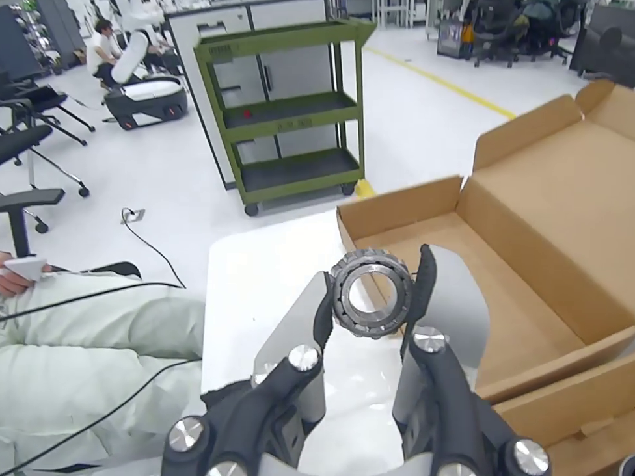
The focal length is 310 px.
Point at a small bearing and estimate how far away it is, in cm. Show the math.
Location: (382, 322)
Edge pixels: (368, 248), (376, 338)
Size in pixels = sqrt((376 - 368)^2 + (338 - 248)^2) = 90 px
Real size: about 3.6 cm
Distance from the camera = focal length * real size / size in pixels = 310 * 3.6 / 90 = 12.4 cm
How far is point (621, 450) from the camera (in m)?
0.26
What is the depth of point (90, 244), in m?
1.59
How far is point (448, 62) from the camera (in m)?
3.38
